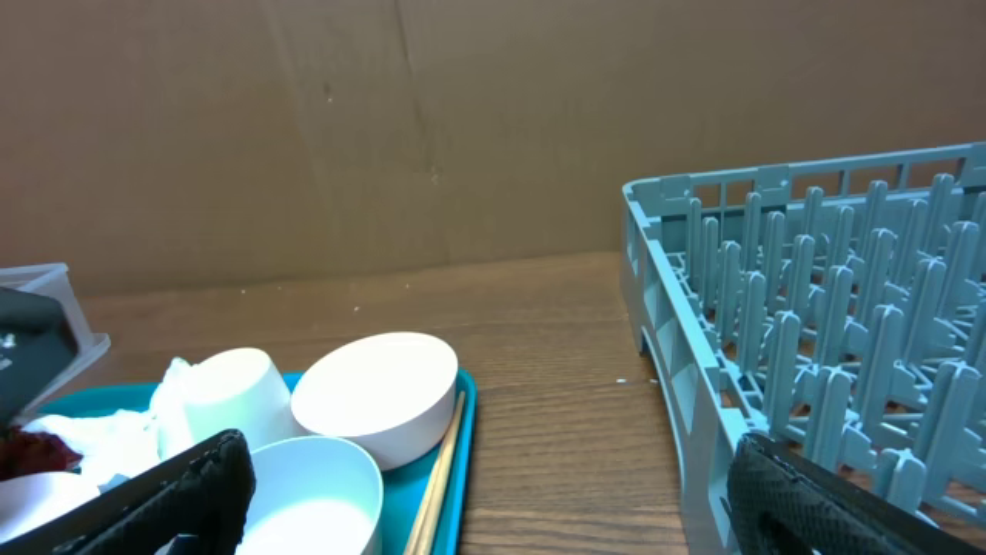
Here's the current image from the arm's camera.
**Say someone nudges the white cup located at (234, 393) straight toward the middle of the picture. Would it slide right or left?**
right

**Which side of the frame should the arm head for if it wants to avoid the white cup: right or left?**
right

